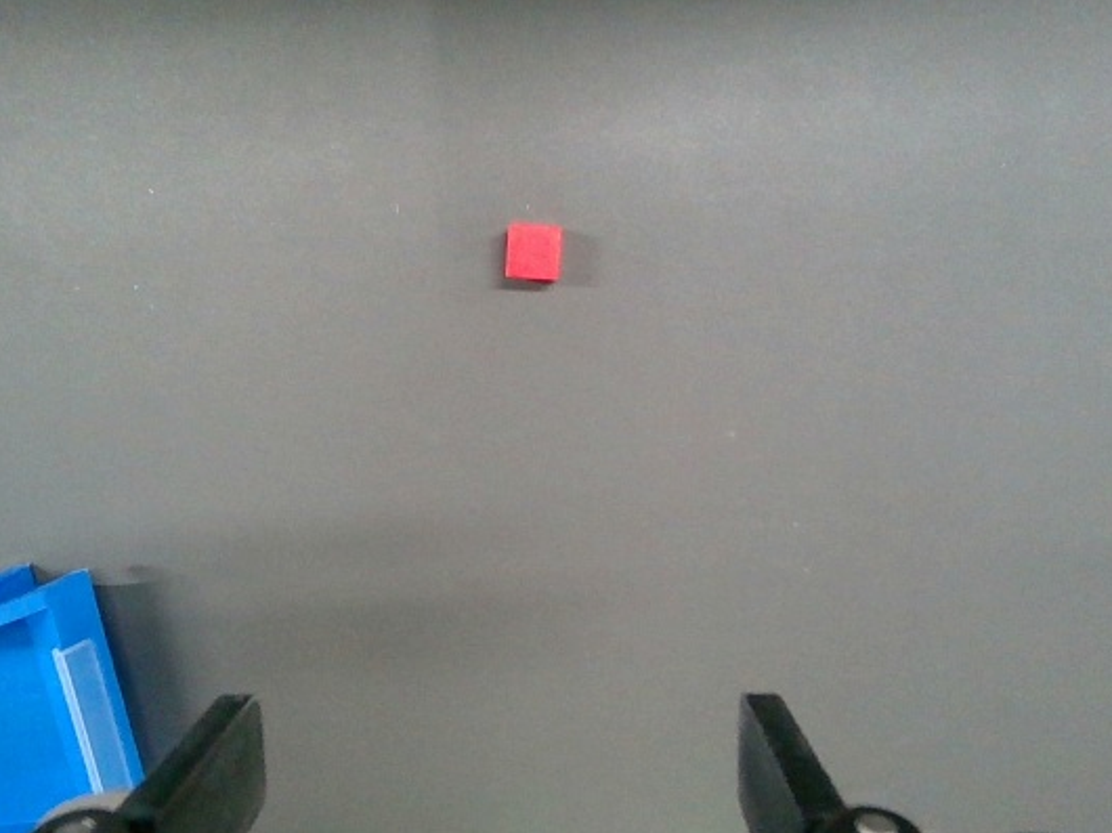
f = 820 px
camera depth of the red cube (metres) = 0.546
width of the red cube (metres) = 0.037
